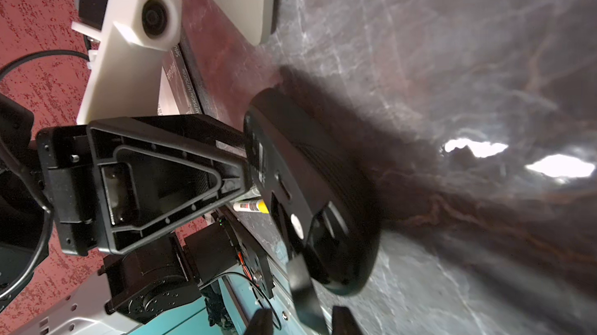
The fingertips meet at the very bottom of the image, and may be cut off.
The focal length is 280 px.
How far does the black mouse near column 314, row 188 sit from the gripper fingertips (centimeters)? roughly 4.4 cm
